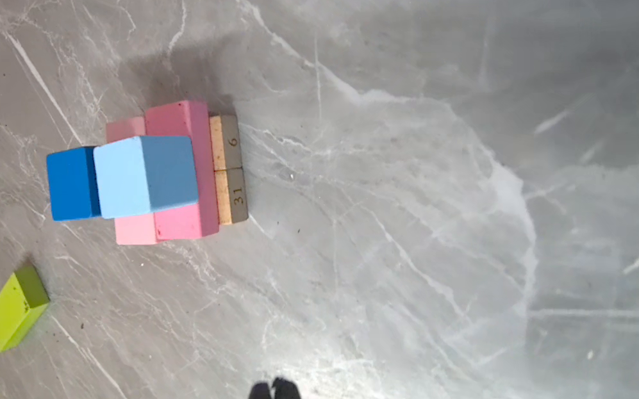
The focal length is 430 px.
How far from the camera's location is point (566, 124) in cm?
15.9

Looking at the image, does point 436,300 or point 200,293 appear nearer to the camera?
point 436,300

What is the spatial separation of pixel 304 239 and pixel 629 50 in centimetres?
13.8

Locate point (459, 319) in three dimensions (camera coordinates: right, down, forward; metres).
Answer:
(0.054, 0.044, 0.182)

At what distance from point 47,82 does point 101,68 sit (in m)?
0.058

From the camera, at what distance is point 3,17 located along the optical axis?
0.288m

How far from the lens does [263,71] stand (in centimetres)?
20.5

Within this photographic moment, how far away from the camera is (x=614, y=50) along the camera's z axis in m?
0.151

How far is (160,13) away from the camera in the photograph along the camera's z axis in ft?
0.744

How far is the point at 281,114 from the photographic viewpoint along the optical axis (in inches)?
8.01

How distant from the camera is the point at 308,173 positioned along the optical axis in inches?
7.94

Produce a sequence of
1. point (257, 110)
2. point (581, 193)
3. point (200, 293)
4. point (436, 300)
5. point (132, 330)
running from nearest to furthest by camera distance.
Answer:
1. point (581, 193)
2. point (436, 300)
3. point (257, 110)
4. point (200, 293)
5. point (132, 330)

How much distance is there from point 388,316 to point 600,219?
85mm

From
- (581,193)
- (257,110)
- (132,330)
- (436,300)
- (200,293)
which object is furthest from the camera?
(132,330)

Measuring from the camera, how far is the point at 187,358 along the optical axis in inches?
9.70

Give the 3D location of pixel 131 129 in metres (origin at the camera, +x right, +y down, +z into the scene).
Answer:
(-0.095, -0.033, 0.206)

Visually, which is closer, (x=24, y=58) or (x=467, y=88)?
(x=467, y=88)

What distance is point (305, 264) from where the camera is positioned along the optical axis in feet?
0.682

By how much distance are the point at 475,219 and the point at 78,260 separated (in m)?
0.248

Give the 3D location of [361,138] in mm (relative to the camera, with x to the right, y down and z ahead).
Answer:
(17, -25, 189)

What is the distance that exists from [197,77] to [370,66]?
0.312 feet

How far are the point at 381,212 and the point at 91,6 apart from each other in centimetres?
21.5

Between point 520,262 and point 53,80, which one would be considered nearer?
point 520,262
